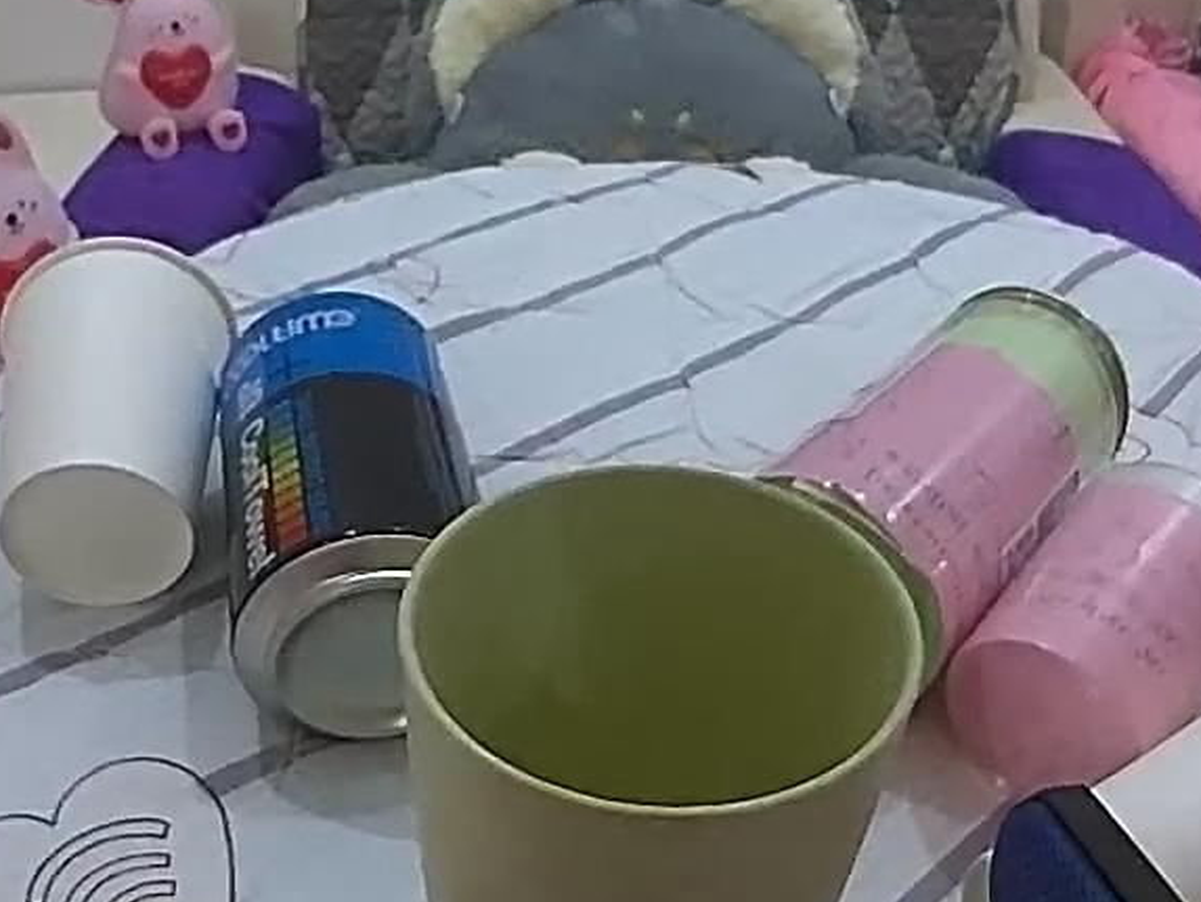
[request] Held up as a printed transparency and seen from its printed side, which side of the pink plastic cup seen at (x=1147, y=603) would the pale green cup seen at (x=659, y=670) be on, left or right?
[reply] Left.
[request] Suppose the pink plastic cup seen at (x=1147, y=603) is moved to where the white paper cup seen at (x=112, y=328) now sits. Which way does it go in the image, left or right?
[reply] Left.
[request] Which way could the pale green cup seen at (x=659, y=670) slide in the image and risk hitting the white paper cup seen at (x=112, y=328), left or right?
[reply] Left.
